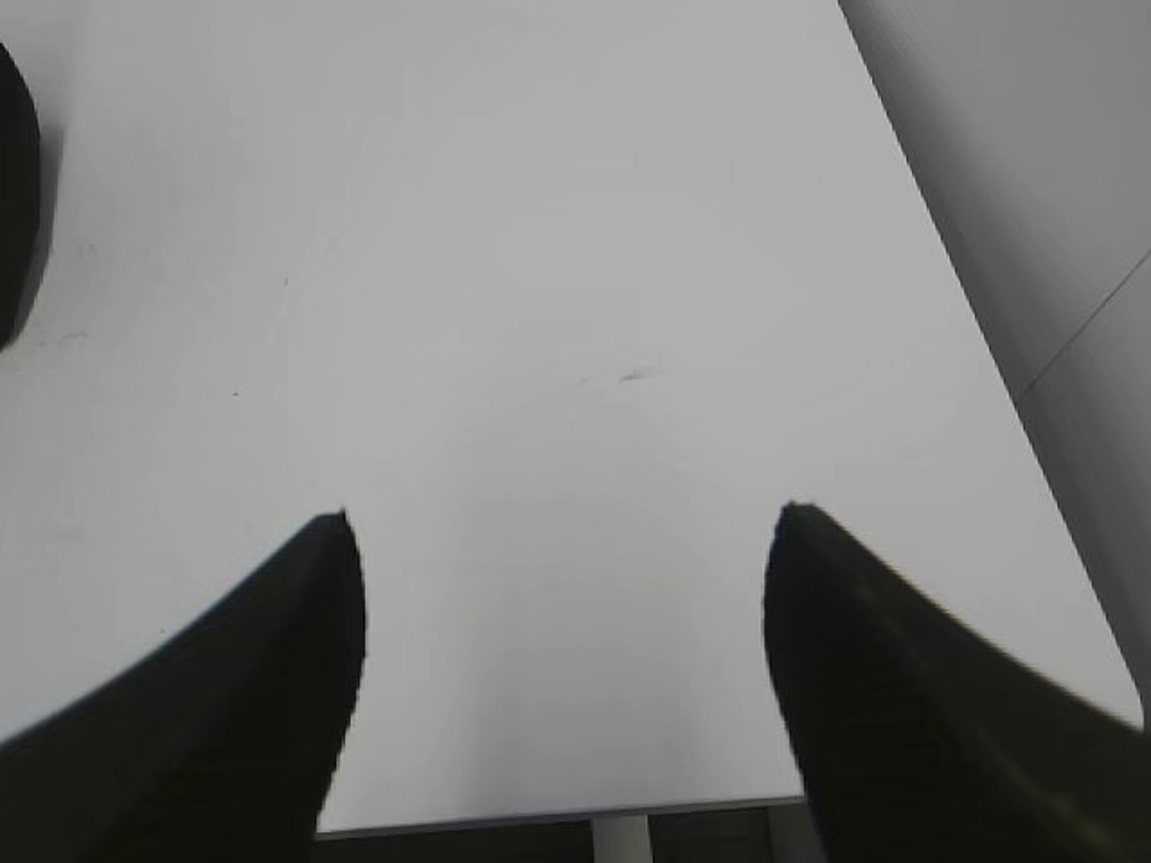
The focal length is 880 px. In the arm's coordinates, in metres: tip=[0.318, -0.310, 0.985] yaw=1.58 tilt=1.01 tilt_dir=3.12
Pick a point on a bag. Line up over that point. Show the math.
Bag: at (17, 198)
Spot straight below the gripper: (532, 817)
Error right in the image ≈ -0.226 m
Error up in the image ≈ 0.244 m
Image right, in the arm's axes = (cos(yaw), sin(yaw)) = (cos(1.58), sin(1.58)) = (-0.009, 1.000)
Image up, in the arm's axes = (-sin(yaw), cos(yaw)) = (-1.000, -0.009)
Move = error right · image right + error up · image up = -0.226 · (-0.009, 1.000) + 0.244 · (-1.000, -0.009) = (-0.242, -0.228) m
Target = tip + move = (0.318, -0.310) + (-0.242, -0.228) = (0.076, -0.538) m
Length of the move = √((-0.242)² + (-0.228)²) = 0.332 m
Already lined up (within 0.02 m)? 0.332 ≥ 0.02, so no
